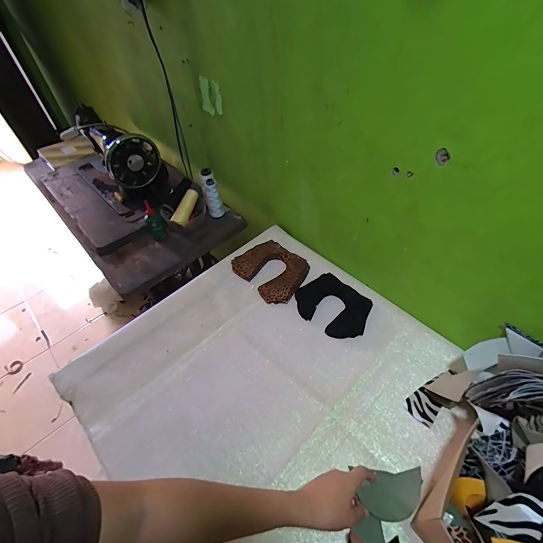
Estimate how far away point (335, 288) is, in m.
0.678
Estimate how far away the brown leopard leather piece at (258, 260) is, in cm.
74.9
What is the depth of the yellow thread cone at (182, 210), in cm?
85.4
